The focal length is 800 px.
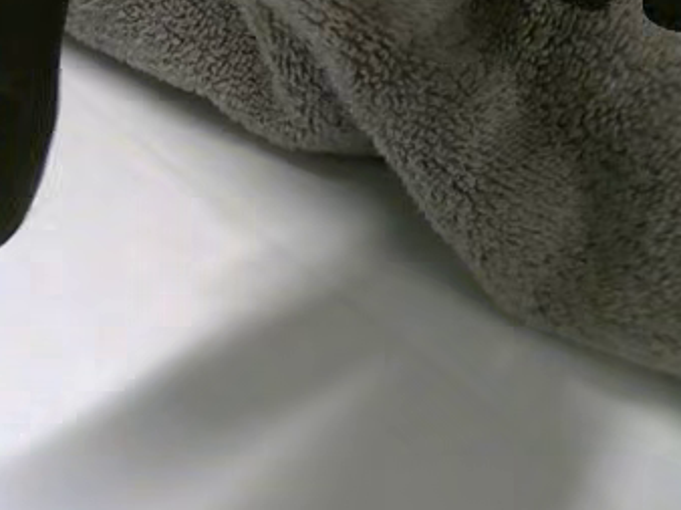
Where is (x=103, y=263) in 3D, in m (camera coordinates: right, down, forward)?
(-0.061, 0.002, 0.211)

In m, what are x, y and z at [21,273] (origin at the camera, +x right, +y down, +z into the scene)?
(-0.079, 0.004, 0.202)

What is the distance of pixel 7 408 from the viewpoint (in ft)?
0.591

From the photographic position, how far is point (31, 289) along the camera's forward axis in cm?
19.9

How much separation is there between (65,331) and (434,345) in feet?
0.307

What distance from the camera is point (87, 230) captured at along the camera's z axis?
21.7 cm

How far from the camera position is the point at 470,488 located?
195 millimetres

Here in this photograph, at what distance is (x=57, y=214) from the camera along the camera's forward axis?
21.8 cm

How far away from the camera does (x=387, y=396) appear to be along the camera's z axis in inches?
8.05

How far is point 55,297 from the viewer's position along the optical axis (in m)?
0.199

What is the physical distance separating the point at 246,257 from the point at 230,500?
6.9cm

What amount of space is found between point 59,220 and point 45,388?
0.052 m

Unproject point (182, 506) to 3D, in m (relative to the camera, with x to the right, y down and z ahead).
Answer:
(-0.033, 0.052, 0.176)

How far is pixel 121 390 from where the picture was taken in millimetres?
189

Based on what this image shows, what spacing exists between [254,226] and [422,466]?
82mm

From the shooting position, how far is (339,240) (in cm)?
23.6
